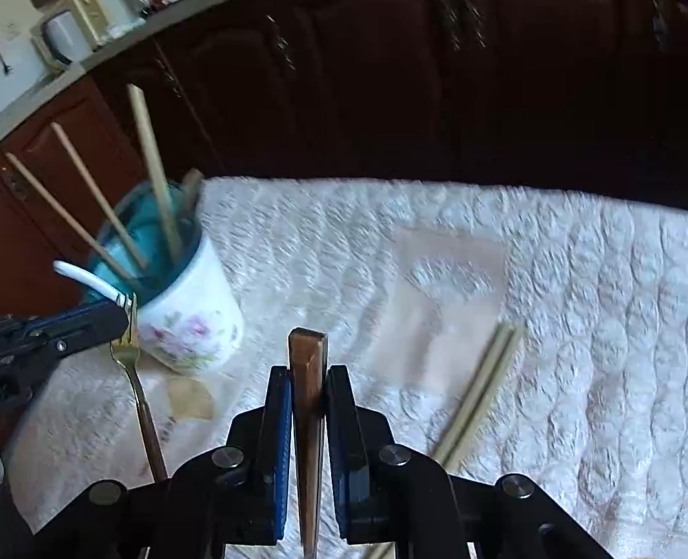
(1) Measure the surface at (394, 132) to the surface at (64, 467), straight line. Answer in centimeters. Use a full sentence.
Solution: Between the surface at (394, 132) and the surface at (64, 467), the distance is 92.8 centimeters.
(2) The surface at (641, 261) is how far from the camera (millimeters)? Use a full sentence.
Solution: Along the camera's viewing axis, the surface at (641, 261) is 247 millimeters out.
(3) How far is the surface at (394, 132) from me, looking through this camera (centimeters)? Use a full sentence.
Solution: The distance from the camera to the surface at (394, 132) is 92.6 centimeters.
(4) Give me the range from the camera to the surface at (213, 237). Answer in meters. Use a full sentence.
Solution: The surface at (213, 237) lies at roughly 0.425 meters from the camera.
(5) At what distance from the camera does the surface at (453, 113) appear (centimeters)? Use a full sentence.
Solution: The surface at (453, 113) sits 82.5 centimeters from the camera.
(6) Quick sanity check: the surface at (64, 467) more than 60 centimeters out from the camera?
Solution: No.
